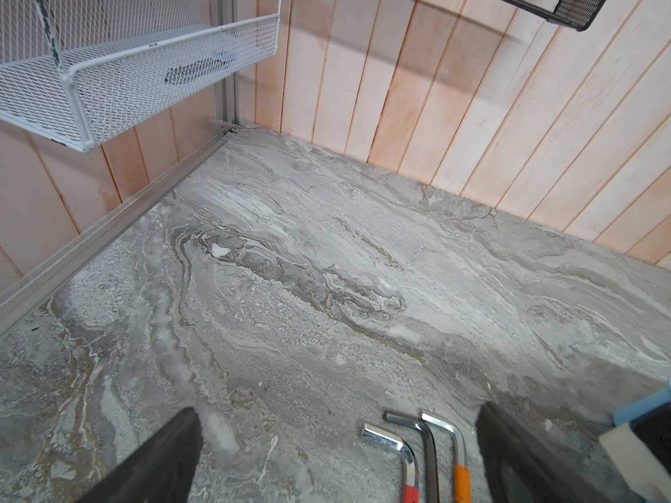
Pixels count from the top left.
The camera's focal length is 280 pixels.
The camera depth at point x=419, y=127 is 52.7 centimeters.
Seen from the camera, point x=423, y=263 lies at a depth of 39.5 centimeters.
Taking point x=22, y=204 as the reference, point x=530, y=176 is farther away by 24.4 centimeters.
